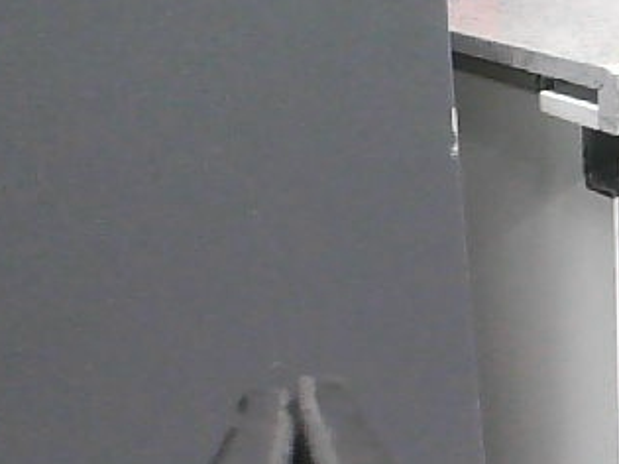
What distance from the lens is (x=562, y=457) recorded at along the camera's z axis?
831 mm

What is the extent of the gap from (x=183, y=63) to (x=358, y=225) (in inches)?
5.15

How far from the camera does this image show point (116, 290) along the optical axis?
425 millimetres

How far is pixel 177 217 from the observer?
17.08 inches

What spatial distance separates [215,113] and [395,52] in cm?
10.3

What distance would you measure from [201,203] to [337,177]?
75 millimetres

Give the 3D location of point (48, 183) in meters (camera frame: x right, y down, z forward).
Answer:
(-0.108, -0.020, 0.396)

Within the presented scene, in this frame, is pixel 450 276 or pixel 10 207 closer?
pixel 10 207

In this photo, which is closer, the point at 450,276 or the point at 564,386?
the point at 450,276

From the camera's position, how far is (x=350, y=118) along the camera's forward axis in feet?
1.548

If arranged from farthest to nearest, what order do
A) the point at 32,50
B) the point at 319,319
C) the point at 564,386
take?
1. the point at 564,386
2. the point at 319,319
3. the point at 32,50

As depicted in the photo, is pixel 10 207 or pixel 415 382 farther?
pixel 415 382

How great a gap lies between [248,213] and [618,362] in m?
0.427

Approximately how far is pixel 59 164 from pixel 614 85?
1.325ft

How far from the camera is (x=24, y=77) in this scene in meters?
0.380

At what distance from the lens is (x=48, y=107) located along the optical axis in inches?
15.30

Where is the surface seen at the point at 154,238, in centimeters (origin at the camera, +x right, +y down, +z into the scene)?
(-6.9, 0.3, 42.9)

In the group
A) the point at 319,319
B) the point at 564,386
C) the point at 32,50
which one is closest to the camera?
the point at 32,50

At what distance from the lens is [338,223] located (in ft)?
1.591

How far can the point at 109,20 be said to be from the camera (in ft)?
1.290

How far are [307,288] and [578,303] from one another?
0.355 metres

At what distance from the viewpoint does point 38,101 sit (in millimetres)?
386

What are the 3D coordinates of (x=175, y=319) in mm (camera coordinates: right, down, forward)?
(-63, 41, 451)
